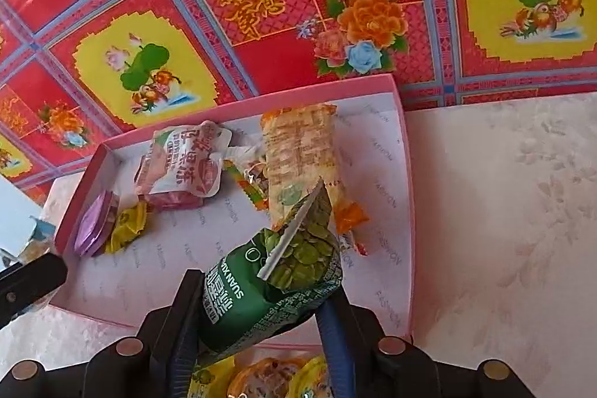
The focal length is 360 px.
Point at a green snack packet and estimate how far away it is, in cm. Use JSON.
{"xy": [270, 283], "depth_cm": 8.8}
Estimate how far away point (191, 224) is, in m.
0.256
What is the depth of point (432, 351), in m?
0.145
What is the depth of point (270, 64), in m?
0.236
